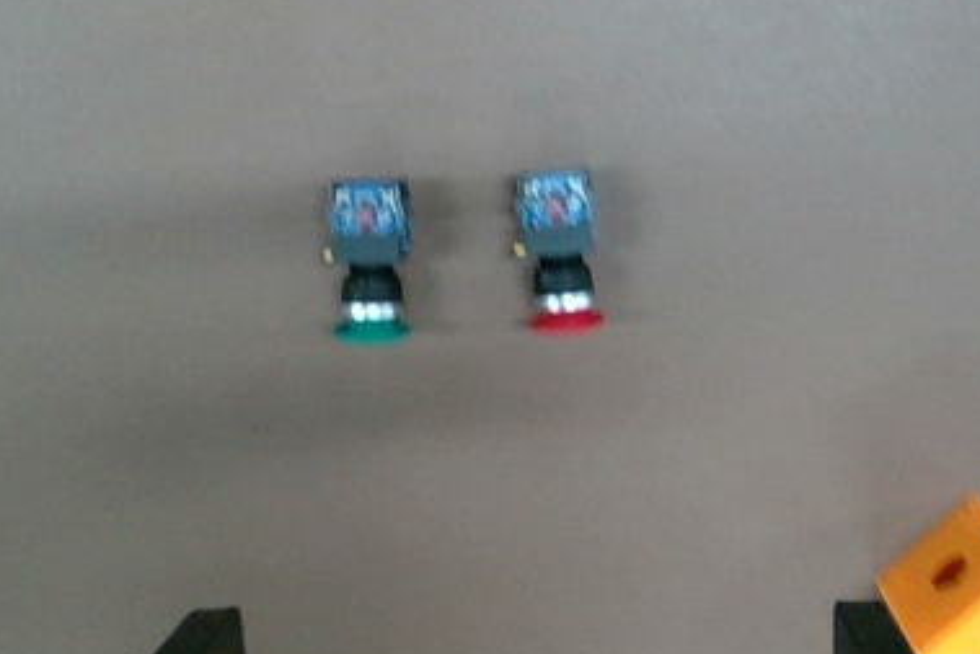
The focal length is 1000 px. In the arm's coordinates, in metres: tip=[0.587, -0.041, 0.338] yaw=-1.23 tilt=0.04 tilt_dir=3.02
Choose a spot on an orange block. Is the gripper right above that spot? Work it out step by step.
Orange block: pixel (976, 603)
Where the gripper would land: (588, 281)
Gap right in the picture: about 0.178 m
Gap up in the picture: about -0.147 m
Picture right, in the arm's axes = (cos(yaw), sin(yaw)) = (cos(-1.23), sin(-1.23)) = (0.334, -0.942)
Picture up, in the arm's axes = (-sin(yaw), cos(yaw)) = (0.942, 0.334)
Move = gap right * picture right + gap up * picture up = 0.178 * (0.334, -0.942) + (-0.147) * (0.942, 0.334) = (-0.079, -0.217) m
Target = tip + move = (0.587, -0.041) + (-0.079, -0.217) = (0.508, -0.258) m
Distance to move = sqrt((-0.079)^2 + (-0.217)^2) = 0.231 m
Lined up (within 0.02 m)? 0.231 >= 0.02, so no
